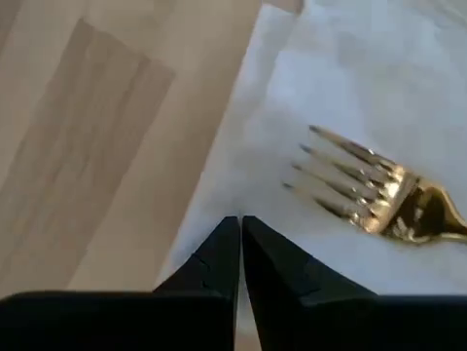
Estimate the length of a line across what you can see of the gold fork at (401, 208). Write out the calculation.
Real size ≈ 2.3 cm
Opposite edges: (387, 237), (418, 175)
Apparent size = √((418 - 387)² + (237 - 175)²) = 69 px
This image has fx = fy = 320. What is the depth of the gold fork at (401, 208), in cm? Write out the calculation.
Depth = focal length × real size / apparent size = 320 × 2.3 / 69 = 10.7 cm
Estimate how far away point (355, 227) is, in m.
0.108
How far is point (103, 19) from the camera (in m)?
0.122
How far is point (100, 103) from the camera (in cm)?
12.5
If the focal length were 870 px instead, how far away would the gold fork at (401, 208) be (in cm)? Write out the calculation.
Depth = focal length × real size / apparent size = 870 × 2.3 / 69 = 29.0 cm
